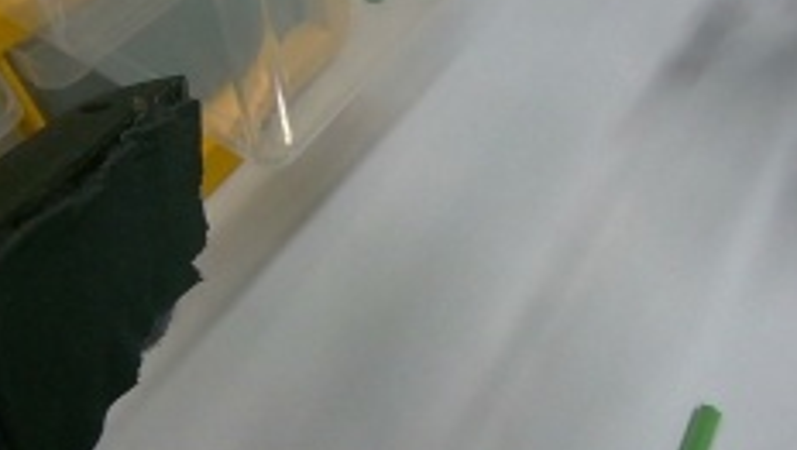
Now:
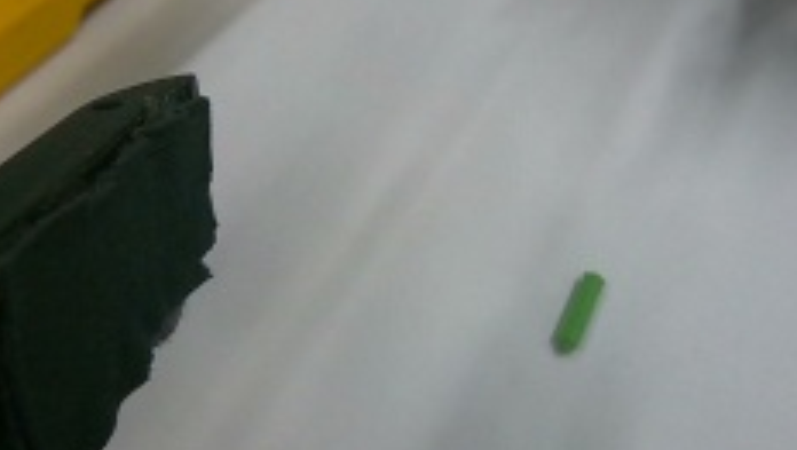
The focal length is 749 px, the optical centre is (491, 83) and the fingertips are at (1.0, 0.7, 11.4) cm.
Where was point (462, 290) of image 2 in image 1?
[589, 414]
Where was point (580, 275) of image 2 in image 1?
[697, 407]
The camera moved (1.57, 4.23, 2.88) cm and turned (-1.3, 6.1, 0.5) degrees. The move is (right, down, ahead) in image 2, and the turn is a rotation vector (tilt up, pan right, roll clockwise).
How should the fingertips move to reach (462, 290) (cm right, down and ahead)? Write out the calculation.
Match in image 1: (589, 414)
Lens distortion: small
Corrected for the turn = (589, 414) rotated by (1.3, -6.1, -0.5) degrees = (511, 391)
Disparity in y = 391 - 290 = 101 px
Pixels from centre = 391 - 83 = 308 px
Depth = (focal length · move down - pixels from centre · move ahead) / disparity = (749 · 4.23 - 308 · 2.88) / 101 = (3168.27 - 887.04) / 101 = 2281.23 / 101 = 22.6 cm
Right of the camera = (x - centre x) · depth / focal length = (462 - 491) · 22.6 / 749 = -0.9 cm
Down from the camera = (y - centre y) · depth / focal length = (290 - 83) · 22.6 / 749 = 6.2 cm
Offset = (right, down, depth) - fingertips = (-0.9, 6.2, 22.6) - (1.0, 0.7, 11.4) = (-1.9, 5.5, 11.2) cm
Is that point where the fingertips would close? no
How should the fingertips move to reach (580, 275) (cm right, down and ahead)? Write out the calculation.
Match in image 1: (697, 407)
Lens distortion: small
Corrected for the turn = (697, 407) rotated by (1.3, -6.1, -0.5) degrees = (614, 378)
Disparity in y = 378 - 275 = 103 px
Pixels from centre = 378 - 83 = 295 px
Depth = (focal length · move down - pixels from centre · move ahead) / disparity = (749 · 4.23 - 295 · 2.88) / 103 = (3168.27 - 849.6) / 103 = 2318.67 / 103 = 22.5 cm
Right of the camera = (x - centre x) · depth / focal length = (580 - 491) · 22.5 / 749 = 2.7 cm
Down from the camera = (y - centre y) · depth / focal length = (275 - 83) · 22.5 / 749 = 5.8 cm
Offset = (right, down, depth) - fingertips = (2.7, 5.8, 22.5) - (1.0, 0.7, 11.4) = (1.7, 5.1, 11.1) cm
Is that point where the fingertips would close? no
